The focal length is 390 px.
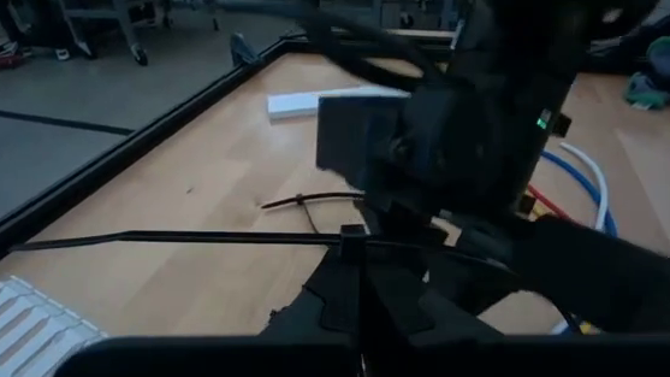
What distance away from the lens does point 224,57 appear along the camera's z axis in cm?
303.7

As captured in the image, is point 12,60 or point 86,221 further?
point 12,60

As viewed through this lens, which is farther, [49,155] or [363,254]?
[49,155]

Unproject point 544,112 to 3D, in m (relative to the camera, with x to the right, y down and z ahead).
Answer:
(0.088, -0.032, 0.166)

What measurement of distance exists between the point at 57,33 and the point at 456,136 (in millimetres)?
3999

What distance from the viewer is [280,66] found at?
626mm

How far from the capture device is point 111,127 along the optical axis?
2.12 m

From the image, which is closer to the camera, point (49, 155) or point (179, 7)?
point (49, 155)

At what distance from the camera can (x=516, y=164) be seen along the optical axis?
16.3 centimetres

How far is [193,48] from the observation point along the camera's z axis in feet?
10.67

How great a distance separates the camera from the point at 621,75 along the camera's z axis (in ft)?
1.79

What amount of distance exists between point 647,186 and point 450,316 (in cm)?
37.6

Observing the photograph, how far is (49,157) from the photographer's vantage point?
1888 millimetres

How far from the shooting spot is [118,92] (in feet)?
8.32

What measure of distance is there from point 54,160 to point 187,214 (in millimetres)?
1994

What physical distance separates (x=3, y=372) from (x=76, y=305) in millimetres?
97

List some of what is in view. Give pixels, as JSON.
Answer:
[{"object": "long black ziptie", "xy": [177, 240]}]

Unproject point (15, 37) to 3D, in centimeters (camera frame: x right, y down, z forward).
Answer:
(-270.2, -126.9, 317.3)
